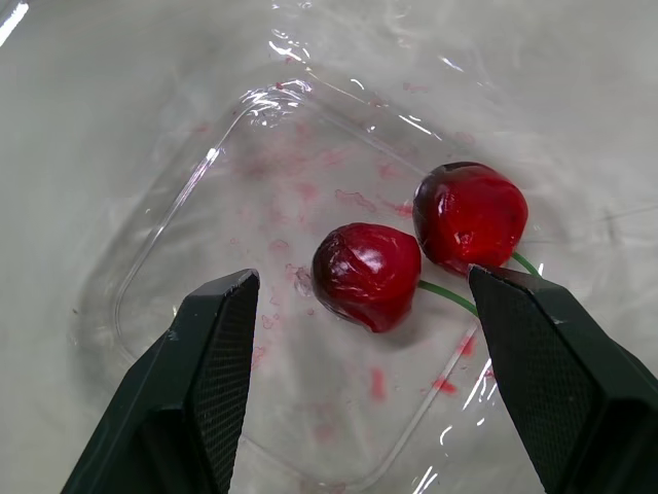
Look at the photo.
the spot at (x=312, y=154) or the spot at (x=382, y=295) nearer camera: the spot at (x=382, y=295)
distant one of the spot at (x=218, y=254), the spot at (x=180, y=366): the spot at (x=218, y=254)
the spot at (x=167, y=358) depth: 6.4 cm
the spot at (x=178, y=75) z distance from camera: 14.7 cm
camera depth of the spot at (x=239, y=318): 8.4 cm
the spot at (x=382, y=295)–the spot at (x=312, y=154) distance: 5.8 cm
